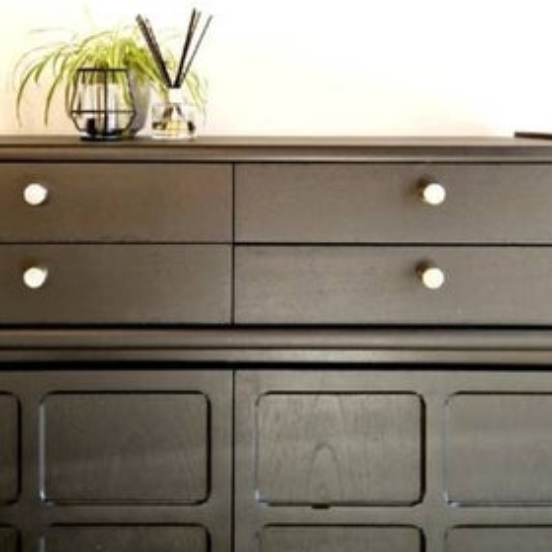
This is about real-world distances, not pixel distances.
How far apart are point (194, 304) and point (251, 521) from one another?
31 cm

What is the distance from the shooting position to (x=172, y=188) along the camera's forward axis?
2305mm

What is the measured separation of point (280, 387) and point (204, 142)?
0.36 meters

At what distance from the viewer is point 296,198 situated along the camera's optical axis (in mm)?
2319

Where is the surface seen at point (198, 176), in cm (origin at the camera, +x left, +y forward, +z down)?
(11, 231, -14)

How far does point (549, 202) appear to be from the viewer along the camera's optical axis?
92.4 inches

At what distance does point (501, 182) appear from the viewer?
2340mm

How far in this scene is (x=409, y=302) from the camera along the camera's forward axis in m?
2.34

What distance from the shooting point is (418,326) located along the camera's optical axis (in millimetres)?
2334

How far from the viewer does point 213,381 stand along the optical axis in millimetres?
2306

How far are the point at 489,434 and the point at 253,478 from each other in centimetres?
34

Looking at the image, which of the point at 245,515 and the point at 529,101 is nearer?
the point at 245,515

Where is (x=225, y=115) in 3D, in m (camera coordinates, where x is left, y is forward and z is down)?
(0.09, 3.00, -0.29)

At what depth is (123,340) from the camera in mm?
2293

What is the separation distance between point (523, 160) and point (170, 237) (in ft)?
1.64

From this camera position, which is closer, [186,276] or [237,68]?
[186,276]

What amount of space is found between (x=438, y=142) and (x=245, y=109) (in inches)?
24.8

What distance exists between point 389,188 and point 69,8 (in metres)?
0.90

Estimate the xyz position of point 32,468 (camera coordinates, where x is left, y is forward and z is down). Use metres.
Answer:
(0.34, 2.30, 0.27)

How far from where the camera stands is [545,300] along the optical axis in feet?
7.70

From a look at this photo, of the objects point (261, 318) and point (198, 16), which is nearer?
point (261, 318)
